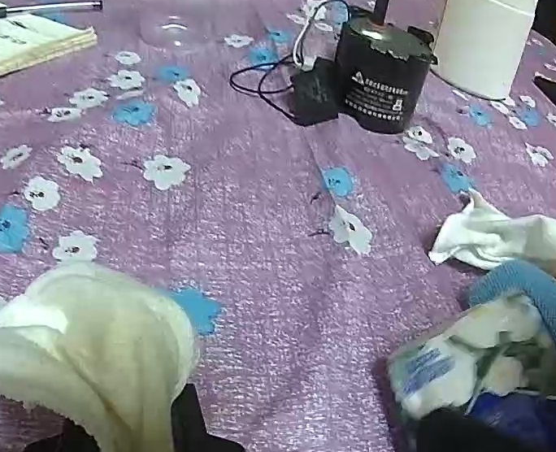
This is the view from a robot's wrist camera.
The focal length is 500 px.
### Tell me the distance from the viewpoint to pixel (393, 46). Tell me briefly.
Approximately 28.3cm.

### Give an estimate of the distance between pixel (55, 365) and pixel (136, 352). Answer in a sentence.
I'd say 1.8cm.

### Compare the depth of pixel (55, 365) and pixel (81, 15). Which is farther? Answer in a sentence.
Pixel (81, 15) is deeper.

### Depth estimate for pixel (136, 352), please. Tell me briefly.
10.4cm from the camera.

